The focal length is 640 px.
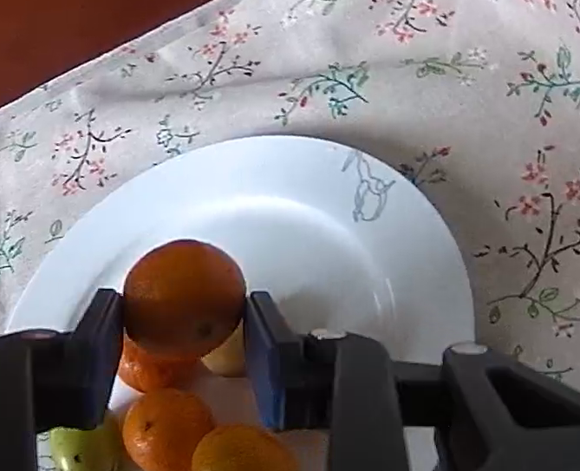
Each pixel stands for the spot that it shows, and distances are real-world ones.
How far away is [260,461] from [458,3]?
0.826 ft

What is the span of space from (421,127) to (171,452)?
178 mm

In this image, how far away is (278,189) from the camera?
28.9 centimetres

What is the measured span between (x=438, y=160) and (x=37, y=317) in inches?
7.79

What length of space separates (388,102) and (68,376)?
0.235 m

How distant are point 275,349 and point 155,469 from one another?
136 millimetres

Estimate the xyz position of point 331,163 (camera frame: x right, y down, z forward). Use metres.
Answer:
(0.018, -0.031, 0.281)

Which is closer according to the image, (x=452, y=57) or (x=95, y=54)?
(x=452, y=57)

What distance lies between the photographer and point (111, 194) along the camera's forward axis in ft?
1.028

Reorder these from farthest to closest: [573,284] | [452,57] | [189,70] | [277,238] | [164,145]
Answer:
1. [189,70]
2. [164,145]
3. [452,57]
4. [277,238]
5. [573,284]

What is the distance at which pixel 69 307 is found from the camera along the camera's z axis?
0.948ft

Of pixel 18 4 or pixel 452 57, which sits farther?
pixel 18 4

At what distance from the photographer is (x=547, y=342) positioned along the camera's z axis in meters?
0.217

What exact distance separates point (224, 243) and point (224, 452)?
0.367 ft

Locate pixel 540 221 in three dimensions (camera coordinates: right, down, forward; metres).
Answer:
(0.102, -0.003, 0.249)

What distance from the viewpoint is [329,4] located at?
0.350 meters

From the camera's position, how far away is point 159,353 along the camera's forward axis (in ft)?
0.479

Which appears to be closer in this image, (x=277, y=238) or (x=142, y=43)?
(x=277, y=238)

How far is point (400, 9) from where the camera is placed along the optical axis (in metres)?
0.341

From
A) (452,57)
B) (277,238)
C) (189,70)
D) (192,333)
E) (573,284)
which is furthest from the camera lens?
(189,70)

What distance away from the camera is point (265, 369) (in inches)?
4.31

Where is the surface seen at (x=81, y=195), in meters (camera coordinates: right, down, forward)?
(-0.115, -0.021, 0.342)

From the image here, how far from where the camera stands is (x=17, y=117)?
0.389 meters
